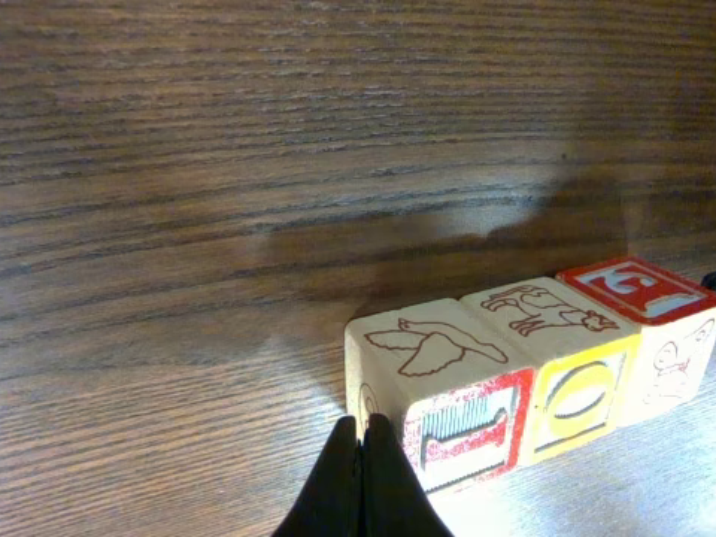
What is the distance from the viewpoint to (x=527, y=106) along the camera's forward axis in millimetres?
108

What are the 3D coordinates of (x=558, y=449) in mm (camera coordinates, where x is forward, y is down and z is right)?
(112, 43, 47)

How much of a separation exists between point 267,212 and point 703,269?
15.1cm

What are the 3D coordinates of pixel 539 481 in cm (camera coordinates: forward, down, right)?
(17.5, 7.8, 6.7)

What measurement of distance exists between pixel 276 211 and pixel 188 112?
0.93 inches

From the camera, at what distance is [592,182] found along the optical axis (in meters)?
0.12

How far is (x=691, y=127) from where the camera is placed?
131 mm

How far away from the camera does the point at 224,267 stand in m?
0.10

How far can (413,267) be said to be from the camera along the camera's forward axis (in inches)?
4.47

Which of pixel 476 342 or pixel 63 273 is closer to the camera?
pixel 63 273

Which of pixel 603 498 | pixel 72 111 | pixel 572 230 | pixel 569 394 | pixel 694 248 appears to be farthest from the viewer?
pixel 603 498

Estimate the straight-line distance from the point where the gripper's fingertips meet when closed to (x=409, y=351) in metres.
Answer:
0.02

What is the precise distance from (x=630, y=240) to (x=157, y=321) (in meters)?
0.13

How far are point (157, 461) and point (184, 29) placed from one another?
8.9 cm

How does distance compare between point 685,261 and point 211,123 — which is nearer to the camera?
point 211,123

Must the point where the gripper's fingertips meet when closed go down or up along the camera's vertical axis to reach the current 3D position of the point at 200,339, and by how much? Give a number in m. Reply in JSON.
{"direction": "up", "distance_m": 0.019}

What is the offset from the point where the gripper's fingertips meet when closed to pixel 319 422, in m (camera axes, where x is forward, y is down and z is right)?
(0.027, 0.005, -0.010)

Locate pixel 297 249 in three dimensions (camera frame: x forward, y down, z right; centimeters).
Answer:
(10.0, -0.4, -1.2)

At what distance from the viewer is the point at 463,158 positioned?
10.7 cm

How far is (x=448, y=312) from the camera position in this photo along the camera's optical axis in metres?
0.12

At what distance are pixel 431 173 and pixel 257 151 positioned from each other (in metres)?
0.04

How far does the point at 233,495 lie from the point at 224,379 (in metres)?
0.04

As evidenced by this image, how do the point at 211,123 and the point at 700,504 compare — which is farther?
the point at 700,504

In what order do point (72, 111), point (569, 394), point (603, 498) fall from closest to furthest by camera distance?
point (72, 111) → point (569, 394) → point (603, 498)

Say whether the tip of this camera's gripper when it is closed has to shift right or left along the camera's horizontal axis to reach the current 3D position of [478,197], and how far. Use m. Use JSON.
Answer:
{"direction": "right", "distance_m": 0.027}

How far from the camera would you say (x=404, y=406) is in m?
0.09

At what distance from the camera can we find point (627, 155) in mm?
126
